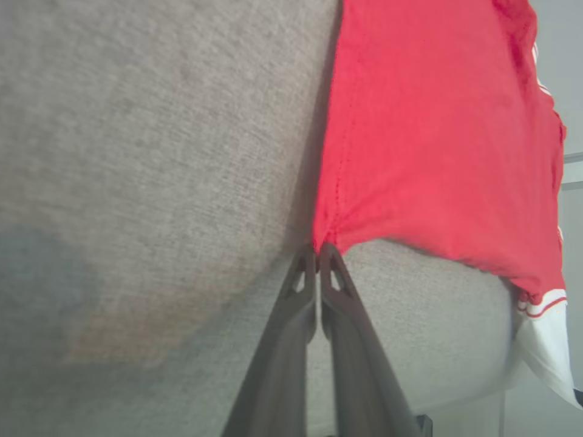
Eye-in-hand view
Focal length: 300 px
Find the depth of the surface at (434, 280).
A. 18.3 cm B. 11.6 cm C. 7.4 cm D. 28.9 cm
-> A.
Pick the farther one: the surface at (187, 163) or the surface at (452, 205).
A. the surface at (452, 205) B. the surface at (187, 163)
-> A.
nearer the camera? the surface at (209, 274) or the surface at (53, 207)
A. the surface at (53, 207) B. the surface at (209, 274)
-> A.
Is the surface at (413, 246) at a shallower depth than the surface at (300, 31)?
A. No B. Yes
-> A.
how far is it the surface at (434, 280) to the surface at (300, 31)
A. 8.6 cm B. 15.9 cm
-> B.
